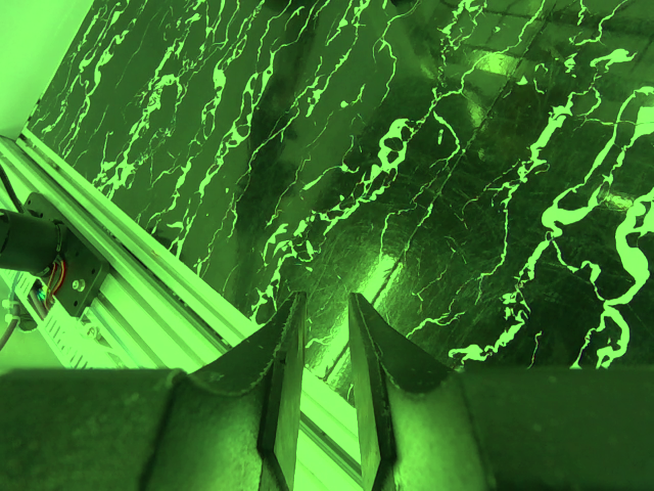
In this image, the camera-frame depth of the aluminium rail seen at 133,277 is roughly 0.408 metres.
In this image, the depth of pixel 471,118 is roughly 0.286 metres.
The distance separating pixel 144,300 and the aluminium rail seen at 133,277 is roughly 0.031 metres.
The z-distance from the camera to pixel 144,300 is 0.394 metres.
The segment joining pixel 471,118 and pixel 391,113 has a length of 0.062 metres.
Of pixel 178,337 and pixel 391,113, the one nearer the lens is pixel 391,113.
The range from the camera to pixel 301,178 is 0.341 metres.
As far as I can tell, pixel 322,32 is 0.365 metres from the camera.
